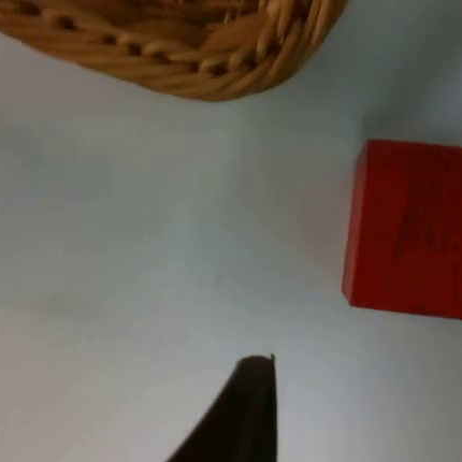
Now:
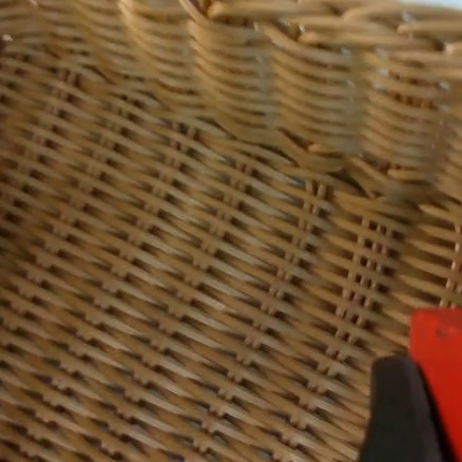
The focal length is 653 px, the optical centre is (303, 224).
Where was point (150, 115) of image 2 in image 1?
out of view
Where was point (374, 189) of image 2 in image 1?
out of view
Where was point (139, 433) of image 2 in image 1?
out of view
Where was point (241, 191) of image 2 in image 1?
out of view
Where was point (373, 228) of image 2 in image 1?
out of view
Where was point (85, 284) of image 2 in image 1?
out of view
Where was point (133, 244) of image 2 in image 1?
out of view
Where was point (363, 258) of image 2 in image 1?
out of view
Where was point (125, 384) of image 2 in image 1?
out of view
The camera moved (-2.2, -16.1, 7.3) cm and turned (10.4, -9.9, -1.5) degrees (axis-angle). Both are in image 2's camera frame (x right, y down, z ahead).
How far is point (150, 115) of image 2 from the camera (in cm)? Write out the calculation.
Match in image 1: out of view, so can't triangulate
Depth ≈ 21.5 cm
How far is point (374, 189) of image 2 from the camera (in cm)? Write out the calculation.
Match in image 1: out of view, so can't triangulate
Depth ≈ 19.5 cm
